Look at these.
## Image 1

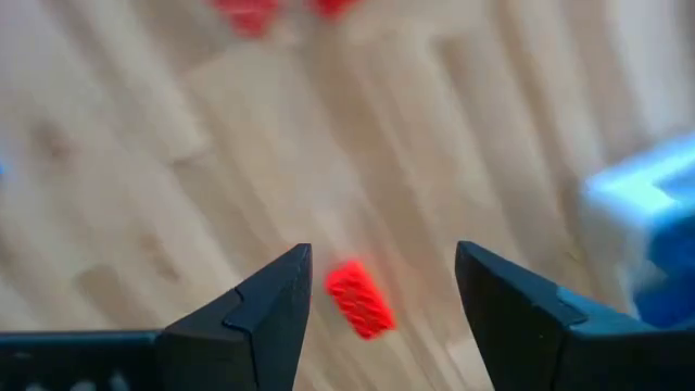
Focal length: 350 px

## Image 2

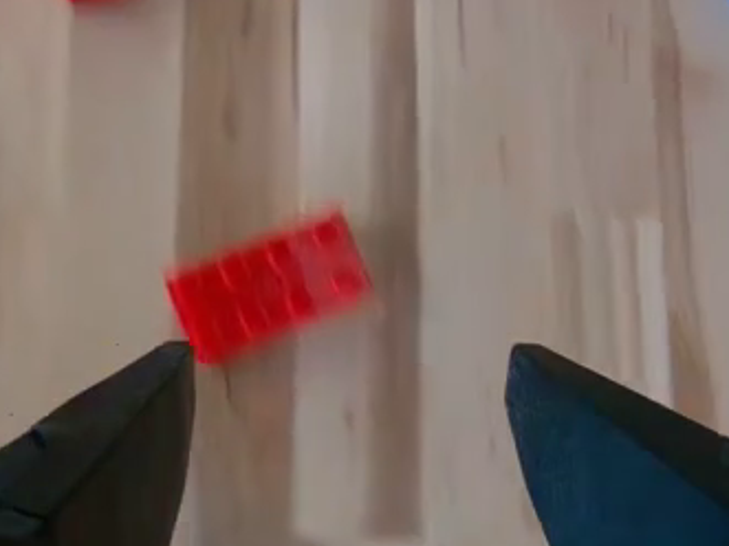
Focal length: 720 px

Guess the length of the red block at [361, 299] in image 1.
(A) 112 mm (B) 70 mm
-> (B) 70 mm
